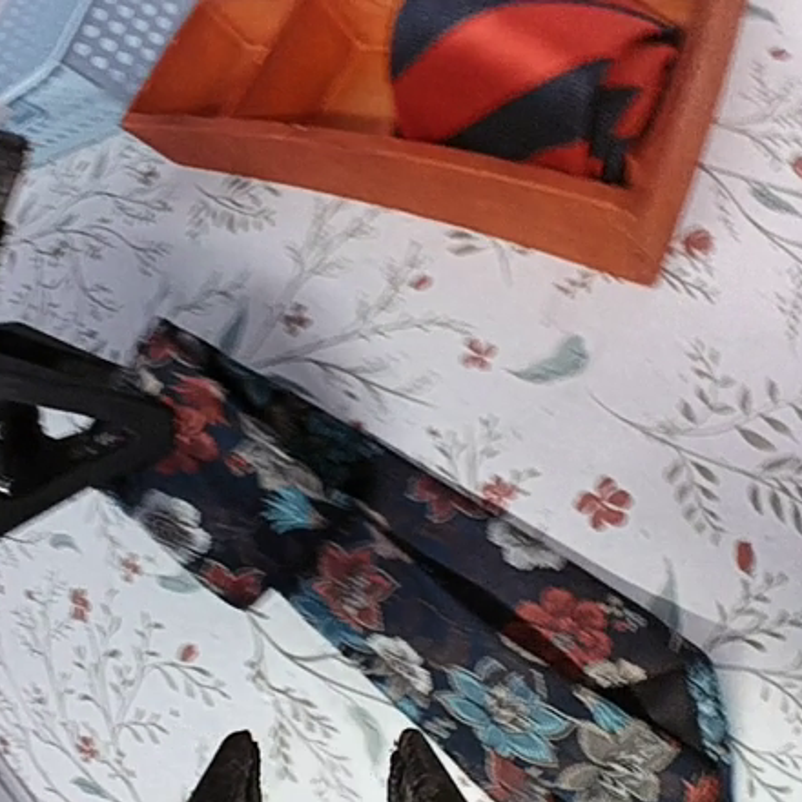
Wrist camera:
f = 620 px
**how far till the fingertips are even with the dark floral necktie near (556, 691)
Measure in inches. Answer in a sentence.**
To be level with the dark floral necktie near (556, 691), the gripper must still advance 2.0 inches.

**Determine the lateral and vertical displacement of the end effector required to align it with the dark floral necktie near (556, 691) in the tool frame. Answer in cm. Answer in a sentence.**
Aligning the claw with the dark floral necktie near (556, 691) in the gripper frame takes 6.9 centimetres right and 4.9 centimetres down.

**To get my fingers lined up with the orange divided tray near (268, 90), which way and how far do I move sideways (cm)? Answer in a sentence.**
Lining my fingers up with the orange divided tray near (268, 90) takes a sideways move of 2.1 centimetres left.

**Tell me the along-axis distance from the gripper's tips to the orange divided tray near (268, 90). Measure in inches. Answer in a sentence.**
Moving straight along its axis, the tool tip reaches the level of the orange divided tray near (268, 90) after 8.9 inches.

